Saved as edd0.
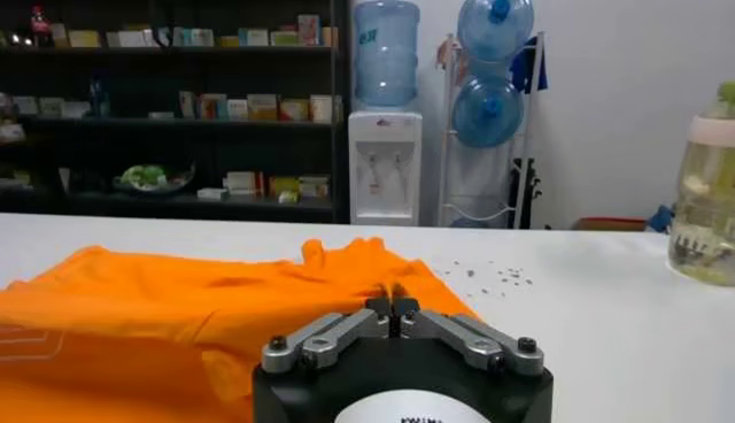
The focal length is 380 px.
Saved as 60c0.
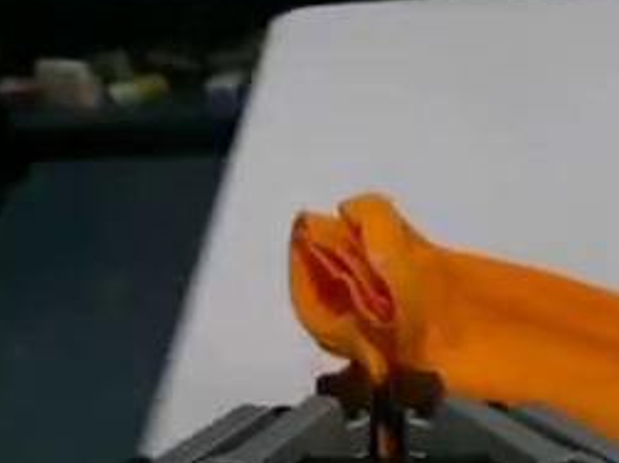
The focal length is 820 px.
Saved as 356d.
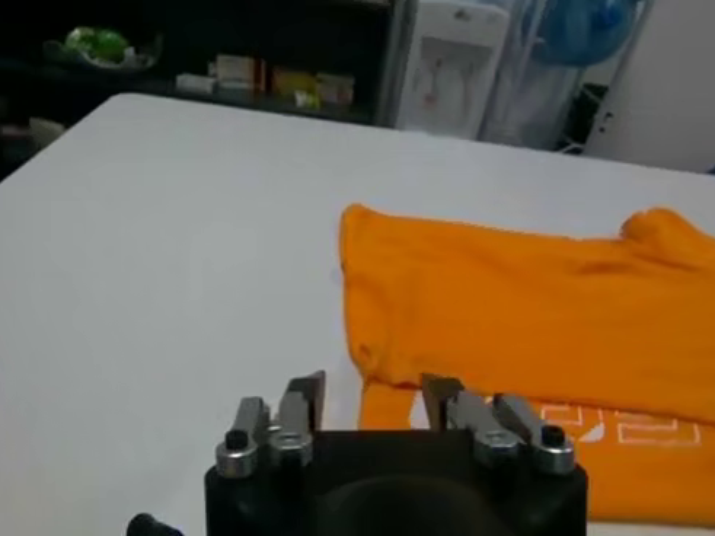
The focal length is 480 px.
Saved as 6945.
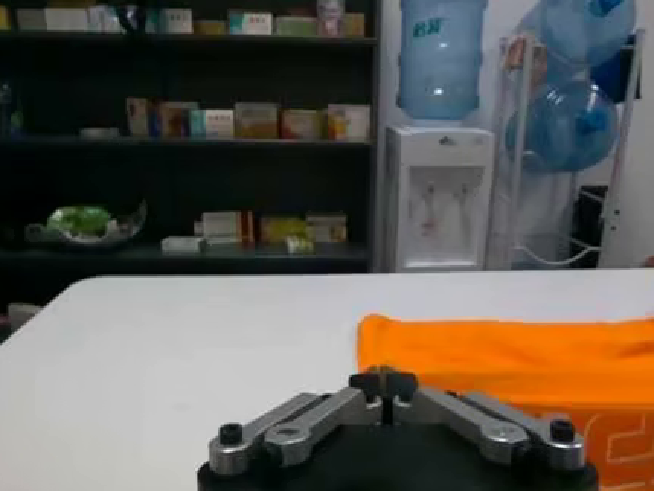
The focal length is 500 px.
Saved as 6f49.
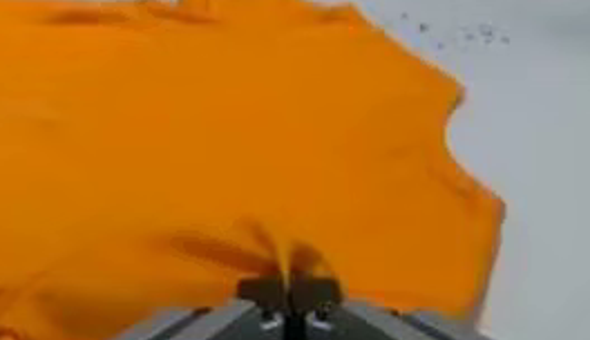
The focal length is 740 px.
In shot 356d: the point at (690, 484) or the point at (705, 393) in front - the point at (690, 484)
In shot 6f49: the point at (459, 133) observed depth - 0.47 meters
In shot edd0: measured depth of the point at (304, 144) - 1.91 meters
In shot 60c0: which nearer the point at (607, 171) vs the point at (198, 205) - the point at (607, 171)
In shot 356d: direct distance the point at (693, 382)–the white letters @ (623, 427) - 0.09 meters
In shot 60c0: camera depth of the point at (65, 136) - 2.16 meters
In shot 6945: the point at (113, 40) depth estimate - 1.51 meters
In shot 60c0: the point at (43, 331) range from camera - 1.59 meters
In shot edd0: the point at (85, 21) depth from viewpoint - 1.82 meters
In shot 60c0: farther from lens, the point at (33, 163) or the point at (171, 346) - the point at (33, 163)
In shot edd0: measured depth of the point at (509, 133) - 1.44 meters
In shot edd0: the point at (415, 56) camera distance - 1.51 meters
